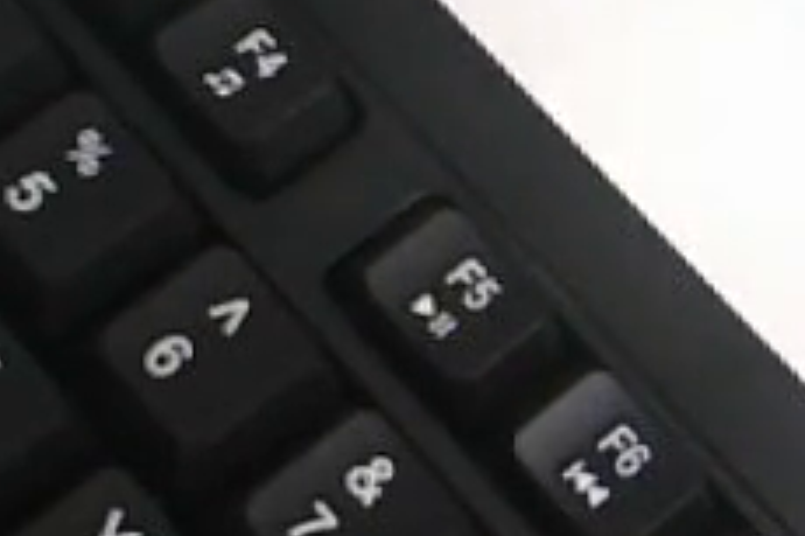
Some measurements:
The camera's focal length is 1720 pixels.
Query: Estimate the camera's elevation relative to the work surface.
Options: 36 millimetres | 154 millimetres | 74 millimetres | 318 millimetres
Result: 154 millimetres
